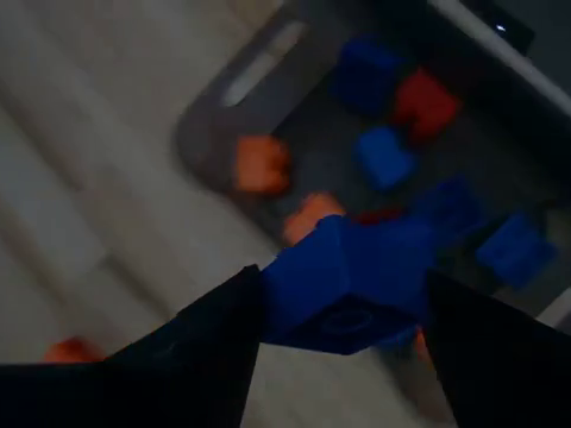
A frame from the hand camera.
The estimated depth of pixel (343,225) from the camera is 87 mm.
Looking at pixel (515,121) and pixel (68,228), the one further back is pixel (68,228).
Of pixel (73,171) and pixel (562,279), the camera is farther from pixel (73,171).
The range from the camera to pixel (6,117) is 323 mm.
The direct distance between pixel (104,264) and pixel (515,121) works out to 289 mm.
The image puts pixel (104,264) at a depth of 290 mm.
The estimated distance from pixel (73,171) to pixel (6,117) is 80 mm.
